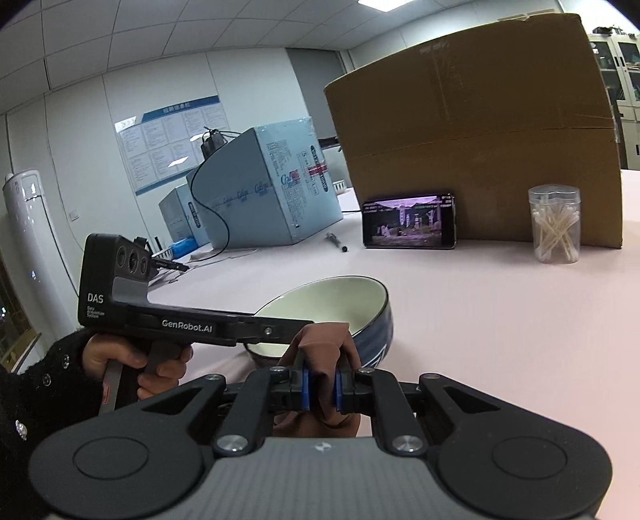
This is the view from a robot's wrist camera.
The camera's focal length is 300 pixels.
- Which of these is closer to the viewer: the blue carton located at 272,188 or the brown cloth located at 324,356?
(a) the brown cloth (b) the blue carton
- a
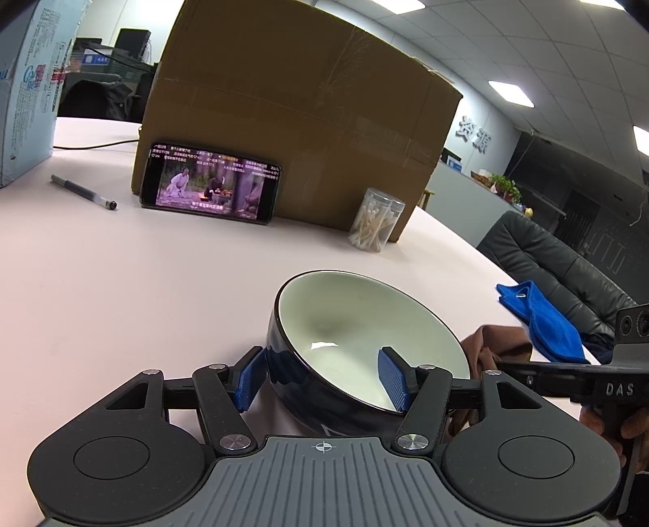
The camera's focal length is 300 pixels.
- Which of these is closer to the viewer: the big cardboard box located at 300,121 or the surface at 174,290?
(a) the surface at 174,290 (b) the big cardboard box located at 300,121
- a
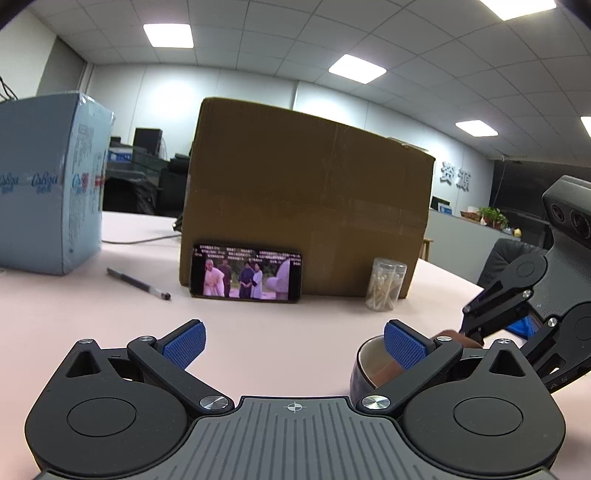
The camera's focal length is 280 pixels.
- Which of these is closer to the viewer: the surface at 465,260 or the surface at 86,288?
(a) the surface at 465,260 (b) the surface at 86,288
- b
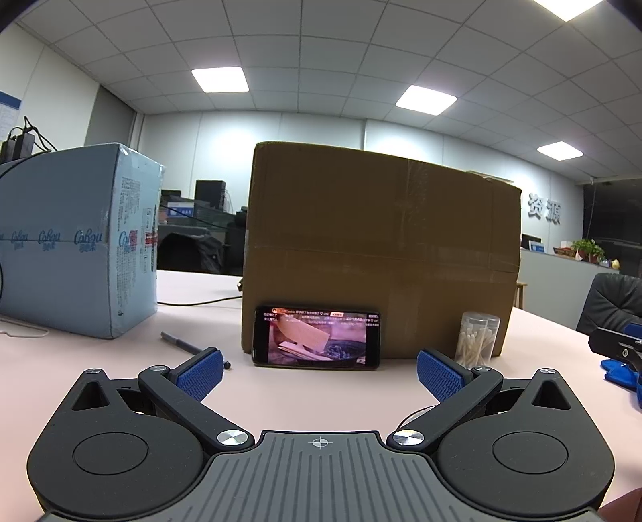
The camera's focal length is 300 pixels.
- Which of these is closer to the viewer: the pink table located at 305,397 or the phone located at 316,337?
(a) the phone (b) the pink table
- b
